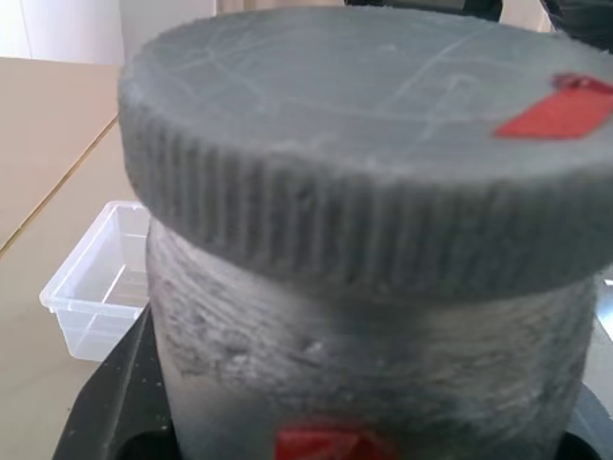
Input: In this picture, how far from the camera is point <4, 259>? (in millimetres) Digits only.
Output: 344
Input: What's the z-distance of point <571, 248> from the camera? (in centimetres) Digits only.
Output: 5.2
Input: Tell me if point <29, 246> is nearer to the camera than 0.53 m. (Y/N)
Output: Y
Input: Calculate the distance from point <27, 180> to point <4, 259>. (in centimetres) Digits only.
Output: 12.0
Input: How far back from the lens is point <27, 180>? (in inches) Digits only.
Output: 17.3
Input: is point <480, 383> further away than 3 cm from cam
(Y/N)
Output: Y
